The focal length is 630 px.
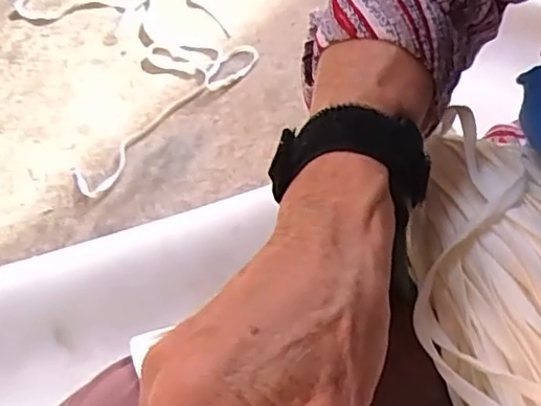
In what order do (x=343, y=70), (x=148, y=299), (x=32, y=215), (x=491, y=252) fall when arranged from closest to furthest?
(x=343, y=70) → (x=491, y=252) → (x=148, y=299) → (x=32, y=215)

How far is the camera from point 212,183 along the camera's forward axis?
927 millimetres

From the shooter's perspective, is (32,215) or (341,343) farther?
(32,215)

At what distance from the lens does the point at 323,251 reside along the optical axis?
0.210m

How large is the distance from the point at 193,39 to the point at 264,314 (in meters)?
0.988

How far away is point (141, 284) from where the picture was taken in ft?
2.545

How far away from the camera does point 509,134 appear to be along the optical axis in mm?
427

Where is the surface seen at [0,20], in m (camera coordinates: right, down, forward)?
(-0.469, -0.328, 1.260)

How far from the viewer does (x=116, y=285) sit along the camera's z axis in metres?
0.781

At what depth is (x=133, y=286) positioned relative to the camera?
77.6 cm

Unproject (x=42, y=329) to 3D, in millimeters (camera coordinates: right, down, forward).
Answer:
(-248, 142, 783)

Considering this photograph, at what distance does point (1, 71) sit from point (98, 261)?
519 millimetres

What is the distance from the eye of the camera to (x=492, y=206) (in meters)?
0.278

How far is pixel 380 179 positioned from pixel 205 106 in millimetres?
825

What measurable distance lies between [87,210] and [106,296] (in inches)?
7.48

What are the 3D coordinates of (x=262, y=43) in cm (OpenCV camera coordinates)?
(-1.0, -27.0, 109.2)

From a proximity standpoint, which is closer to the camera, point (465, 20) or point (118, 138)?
point (465, 20)

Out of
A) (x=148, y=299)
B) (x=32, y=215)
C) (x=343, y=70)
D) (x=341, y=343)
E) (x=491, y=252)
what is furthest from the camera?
(x=32, y=215)

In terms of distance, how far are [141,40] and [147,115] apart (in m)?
0.201

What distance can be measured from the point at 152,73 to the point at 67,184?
0.237 metres

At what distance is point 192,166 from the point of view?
949 mm

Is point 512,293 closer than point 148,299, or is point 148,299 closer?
point 512,293

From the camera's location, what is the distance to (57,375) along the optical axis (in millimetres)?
764
